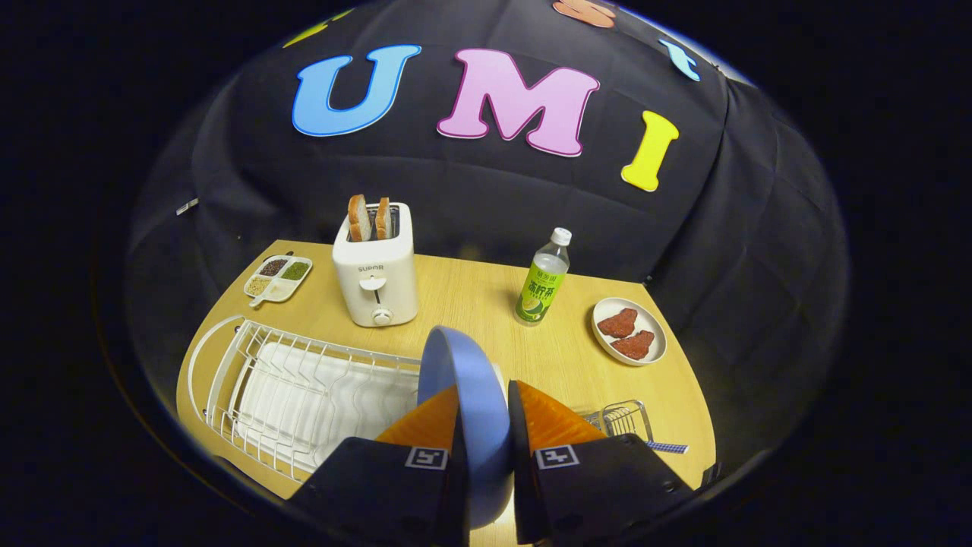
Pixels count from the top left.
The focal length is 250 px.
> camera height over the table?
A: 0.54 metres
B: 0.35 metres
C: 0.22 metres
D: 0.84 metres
B
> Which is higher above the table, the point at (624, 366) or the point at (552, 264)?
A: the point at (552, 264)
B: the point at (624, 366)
A
